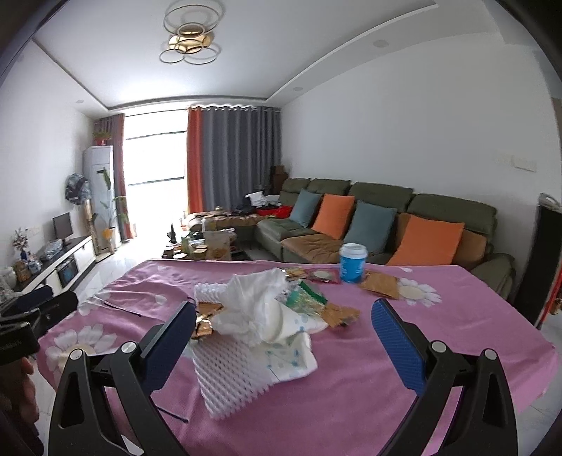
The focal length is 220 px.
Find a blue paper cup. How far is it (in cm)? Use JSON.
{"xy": [352, 264], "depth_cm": 44.0}
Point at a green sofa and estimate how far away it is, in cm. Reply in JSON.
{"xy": [383, 194], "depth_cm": 166.5}
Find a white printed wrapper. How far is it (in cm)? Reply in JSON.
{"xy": [295, 354], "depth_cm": 22.2}
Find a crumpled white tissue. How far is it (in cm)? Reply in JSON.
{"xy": [256, 309], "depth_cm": 24.4}
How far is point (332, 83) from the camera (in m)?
2.222
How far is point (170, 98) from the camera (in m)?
2.540
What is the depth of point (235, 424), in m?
0.155
